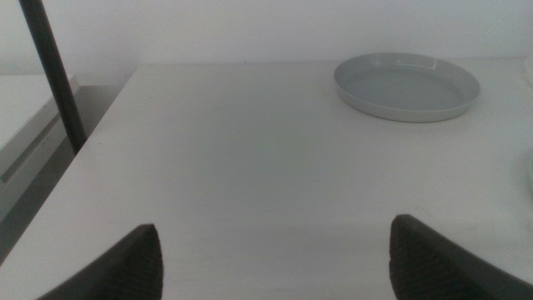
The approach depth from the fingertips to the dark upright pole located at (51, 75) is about thirty centimetres.
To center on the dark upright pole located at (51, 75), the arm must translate left.
